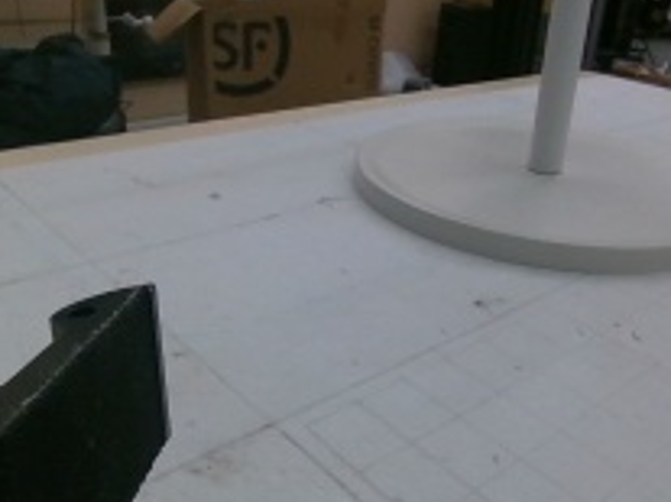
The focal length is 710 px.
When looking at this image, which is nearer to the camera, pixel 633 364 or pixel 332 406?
pixel 332 406

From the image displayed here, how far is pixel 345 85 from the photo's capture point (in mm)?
2083

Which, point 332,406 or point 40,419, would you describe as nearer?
point 40,419

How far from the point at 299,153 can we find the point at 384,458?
0.274 m

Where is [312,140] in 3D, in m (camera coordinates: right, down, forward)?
(-0.014, -0.071, 0.465)

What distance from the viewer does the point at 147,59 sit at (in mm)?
2310

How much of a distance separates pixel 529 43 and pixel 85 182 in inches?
55.84

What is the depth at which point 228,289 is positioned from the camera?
0.281m

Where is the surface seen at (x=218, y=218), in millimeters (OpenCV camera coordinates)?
(-56, -15, 345)

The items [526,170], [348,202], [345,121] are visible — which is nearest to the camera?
[348,202]

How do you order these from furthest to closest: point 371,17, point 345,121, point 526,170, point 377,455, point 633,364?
point 371,17 > point 345,121 > point 526,170 > point 633,364 > point 377,455

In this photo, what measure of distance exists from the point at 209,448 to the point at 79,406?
12.7 cm

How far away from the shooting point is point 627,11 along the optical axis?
3.177 meters

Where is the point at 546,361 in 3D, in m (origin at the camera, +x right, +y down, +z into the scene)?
(0.074, 0.039, 0.242)

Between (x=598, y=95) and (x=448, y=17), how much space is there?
2.577 meters

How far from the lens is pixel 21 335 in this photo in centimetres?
24.7

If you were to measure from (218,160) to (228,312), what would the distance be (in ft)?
0.587

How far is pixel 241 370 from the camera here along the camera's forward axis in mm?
231

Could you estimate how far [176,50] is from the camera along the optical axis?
7.682ft

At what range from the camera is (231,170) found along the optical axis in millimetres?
410

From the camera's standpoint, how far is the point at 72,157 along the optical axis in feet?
1.365

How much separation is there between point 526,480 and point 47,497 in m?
0.149

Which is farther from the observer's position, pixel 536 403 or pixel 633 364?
pixel 633 364
